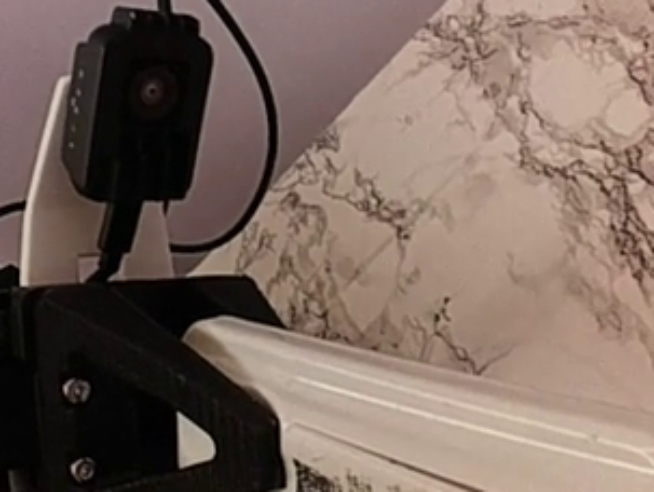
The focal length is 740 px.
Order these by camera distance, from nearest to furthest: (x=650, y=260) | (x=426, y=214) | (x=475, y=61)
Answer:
(x=650, y=260) < (x=426, y=214) < (x=475, y=61)

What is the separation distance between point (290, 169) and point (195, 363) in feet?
1.410

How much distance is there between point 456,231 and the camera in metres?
0.396

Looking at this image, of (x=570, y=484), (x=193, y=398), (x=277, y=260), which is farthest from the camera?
(x=277, y=260)

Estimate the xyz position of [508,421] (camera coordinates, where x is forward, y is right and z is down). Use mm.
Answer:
(110, 28, 27)

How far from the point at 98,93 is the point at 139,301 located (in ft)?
0.189

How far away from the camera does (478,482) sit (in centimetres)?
11.0

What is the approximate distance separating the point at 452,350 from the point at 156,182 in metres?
0.187

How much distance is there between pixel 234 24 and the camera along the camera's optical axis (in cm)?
58.3

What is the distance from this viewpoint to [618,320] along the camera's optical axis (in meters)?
0.288

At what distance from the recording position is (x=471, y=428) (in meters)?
0.114

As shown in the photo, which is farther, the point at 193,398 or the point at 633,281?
the point at 633,281

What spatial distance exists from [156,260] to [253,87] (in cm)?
39.8

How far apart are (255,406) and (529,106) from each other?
1.024 ft

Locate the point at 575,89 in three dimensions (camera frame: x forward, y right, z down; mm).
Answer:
(387, 137, -84)

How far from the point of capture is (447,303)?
0.368 meters

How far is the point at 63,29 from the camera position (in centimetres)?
55.2

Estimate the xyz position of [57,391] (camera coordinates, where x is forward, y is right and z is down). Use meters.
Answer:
(0.178, -0.068, 0.037)

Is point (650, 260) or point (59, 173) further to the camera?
point (650, 260)

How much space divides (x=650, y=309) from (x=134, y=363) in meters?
0.207

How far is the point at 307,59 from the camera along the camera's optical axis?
2.037 feet

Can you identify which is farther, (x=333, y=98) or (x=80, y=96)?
(x=333, y=98)

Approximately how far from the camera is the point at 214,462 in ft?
0.498
